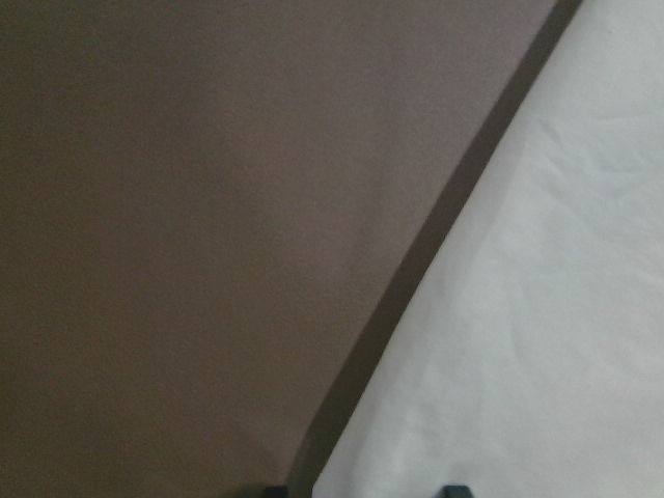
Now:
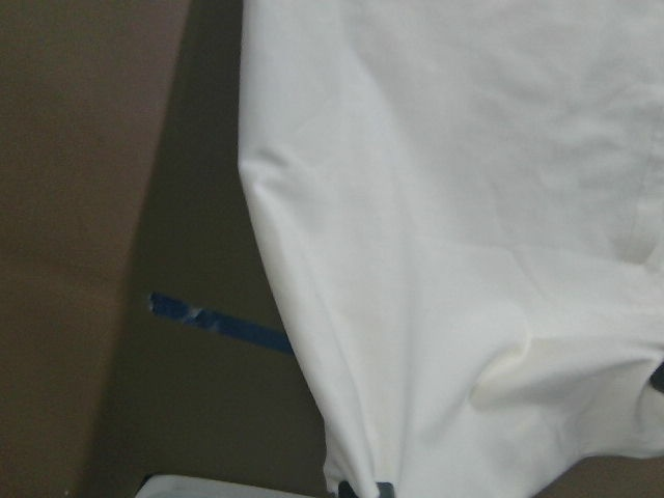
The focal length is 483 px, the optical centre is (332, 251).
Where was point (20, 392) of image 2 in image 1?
out of view
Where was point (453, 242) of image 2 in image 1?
out of view
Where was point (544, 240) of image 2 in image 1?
out of view
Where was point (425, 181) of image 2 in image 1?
out of view
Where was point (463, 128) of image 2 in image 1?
out of view
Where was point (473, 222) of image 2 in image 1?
out of view
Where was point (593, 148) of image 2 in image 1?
out of view
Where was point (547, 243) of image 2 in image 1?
out of view
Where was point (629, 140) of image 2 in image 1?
out of view
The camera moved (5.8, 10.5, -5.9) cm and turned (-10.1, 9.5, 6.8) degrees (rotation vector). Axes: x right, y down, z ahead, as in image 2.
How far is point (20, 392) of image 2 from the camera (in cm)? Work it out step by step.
Same point in image 1: out of view, so can't triangulate
Estimated depth ≈ 22.1 cm
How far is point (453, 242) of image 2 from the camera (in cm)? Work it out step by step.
Same point in image 1: out of view, so can't triangulate
Estimated depth ≈ 24.7 cm
